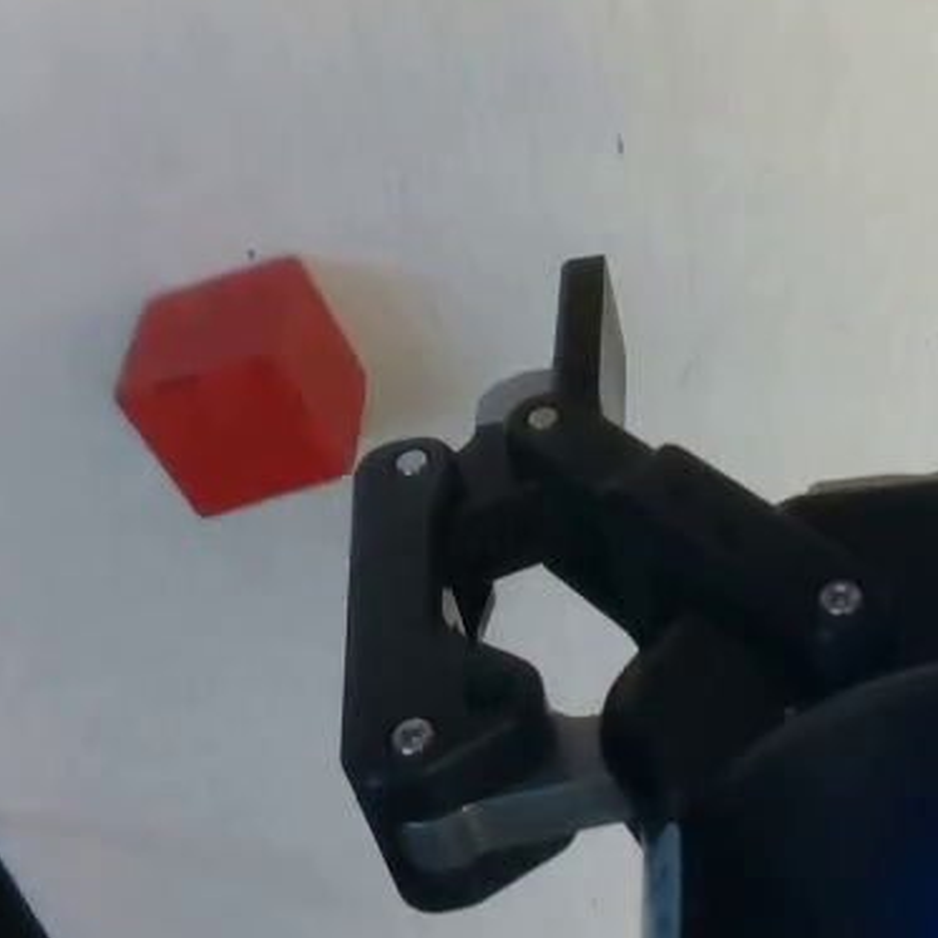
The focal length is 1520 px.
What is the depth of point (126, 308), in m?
0.462
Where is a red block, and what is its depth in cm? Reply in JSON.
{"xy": [242, 386], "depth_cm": 41.9}
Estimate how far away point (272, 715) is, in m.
0.582
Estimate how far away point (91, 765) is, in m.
0.596
